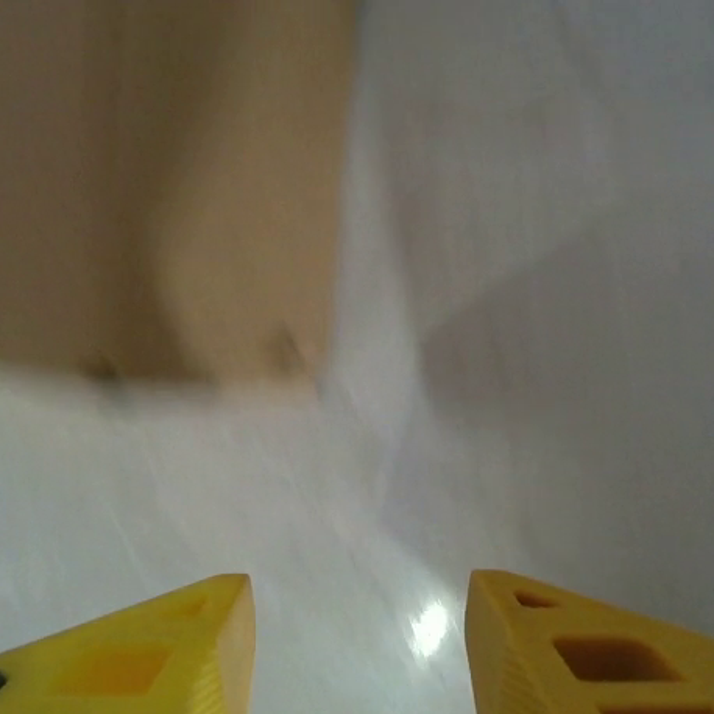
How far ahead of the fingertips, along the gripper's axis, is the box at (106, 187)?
8.4 cm
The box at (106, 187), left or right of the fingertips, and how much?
6.0 cm to the left
